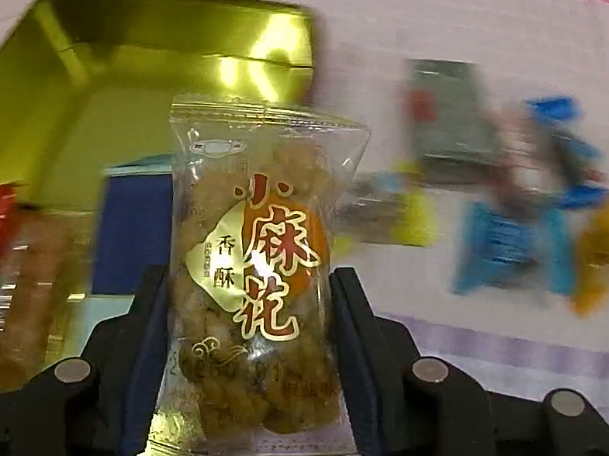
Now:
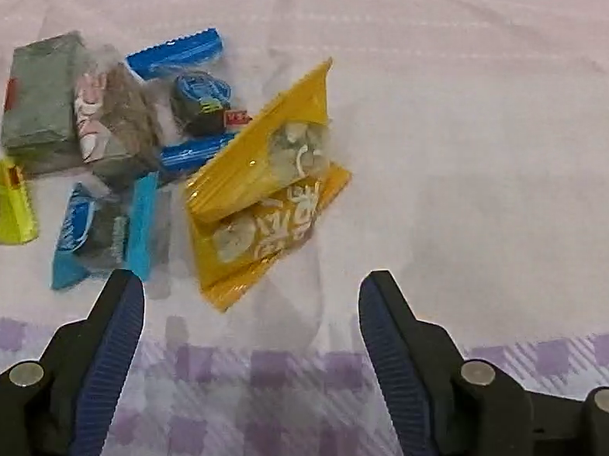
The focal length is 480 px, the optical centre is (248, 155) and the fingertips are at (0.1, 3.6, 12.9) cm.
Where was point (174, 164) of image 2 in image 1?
[566, 204]
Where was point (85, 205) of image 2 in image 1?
[514, 225]
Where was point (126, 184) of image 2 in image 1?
[533, 212]
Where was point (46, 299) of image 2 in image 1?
[442, 301]
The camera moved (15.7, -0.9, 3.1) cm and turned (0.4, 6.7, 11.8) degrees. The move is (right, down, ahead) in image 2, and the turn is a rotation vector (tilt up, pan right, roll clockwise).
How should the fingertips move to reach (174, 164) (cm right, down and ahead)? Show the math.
Same point in image 1: (566, 204)
Lens distortion: too large to triangulate
Depth ~ 18.4 cm
Right of the camera = (x - centre x) * depth / focal length = (174 - 248) * 18.4 / 480 = -2.8 cm
Down from the camera = (y - centre y) * depth / focal length = (164 - 155) * 18.4 / 480 = 0.3 cm
From the fingertips = (right, down, depth) - fingertips = (-2.8, 0.3, 18.4) - (0.1, 3.6, 12.9) = (-2.9, -3.3, 5.5) cm
Between the fingers? no
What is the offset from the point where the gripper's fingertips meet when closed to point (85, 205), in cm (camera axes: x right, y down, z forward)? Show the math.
Same point in image 1: (514, 225)
Lens distortion: too large to triangulate
Depth ~ 16.2 cm
Right of the camera ~ -5.7 cm
Down from the camera ~ 1.8 cm
From the fingertips = (right, down, depth) - fingertips = (-5.7, 1.8, 16.2) - (0.1, 3.6, 12.9) = (-5.8, -1.8, 3.3) cm
Between the fingers? no
